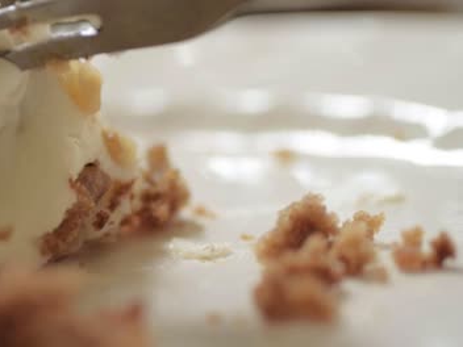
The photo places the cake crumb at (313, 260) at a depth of 5 inches.
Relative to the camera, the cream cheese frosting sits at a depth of 6 inches.
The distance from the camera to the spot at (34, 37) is 6 inches.
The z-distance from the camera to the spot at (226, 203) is 7 inches.
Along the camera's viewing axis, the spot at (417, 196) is 7 inches out.
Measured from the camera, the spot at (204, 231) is 6 inches away.
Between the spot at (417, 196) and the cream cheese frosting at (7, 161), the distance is 2 inches.
